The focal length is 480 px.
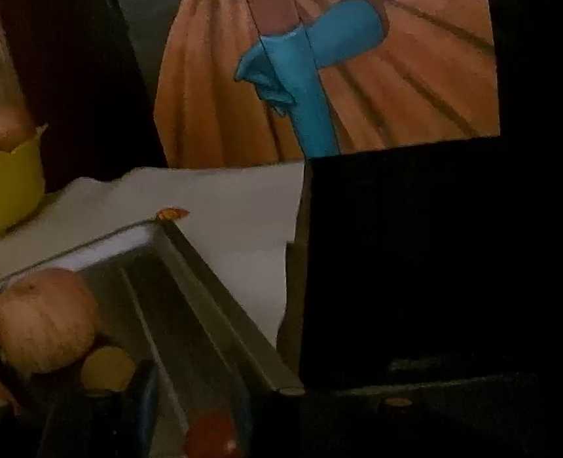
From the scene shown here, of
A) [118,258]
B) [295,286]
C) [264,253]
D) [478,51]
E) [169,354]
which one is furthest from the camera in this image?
[478,51]

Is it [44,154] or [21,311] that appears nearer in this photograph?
[21,311]

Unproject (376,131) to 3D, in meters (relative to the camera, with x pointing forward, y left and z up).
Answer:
(0.784, -0.161, 0.160)

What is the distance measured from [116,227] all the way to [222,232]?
0.414 feet

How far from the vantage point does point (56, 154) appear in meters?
0.66

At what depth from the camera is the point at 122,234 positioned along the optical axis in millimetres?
393

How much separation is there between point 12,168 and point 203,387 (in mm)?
381

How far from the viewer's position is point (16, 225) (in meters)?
0.53

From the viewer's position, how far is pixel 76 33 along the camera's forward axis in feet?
2.42

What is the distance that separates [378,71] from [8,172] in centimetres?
56.3

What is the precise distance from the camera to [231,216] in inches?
17.01

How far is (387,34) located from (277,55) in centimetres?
18.0

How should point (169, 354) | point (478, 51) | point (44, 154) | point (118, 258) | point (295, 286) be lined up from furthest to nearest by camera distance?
point (478, 51), point (44, 154), point (118, 258), point (295, 286), point (169, 354)

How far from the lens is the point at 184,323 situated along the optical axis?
28.1cm

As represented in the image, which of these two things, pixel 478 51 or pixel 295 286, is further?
pixel 478 51

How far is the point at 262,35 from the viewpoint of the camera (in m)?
0.73

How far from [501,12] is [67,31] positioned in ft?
2.37

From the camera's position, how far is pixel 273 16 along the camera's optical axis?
2.340ft

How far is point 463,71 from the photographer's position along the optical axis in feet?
2.38

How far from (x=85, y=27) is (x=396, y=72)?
52.3 cm

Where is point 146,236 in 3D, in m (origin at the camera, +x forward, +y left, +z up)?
(0.393, 0.111, -0.006)

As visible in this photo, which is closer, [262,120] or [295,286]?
[295,286]

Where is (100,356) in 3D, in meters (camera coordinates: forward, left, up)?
(0.224, 0.089, -0.064)
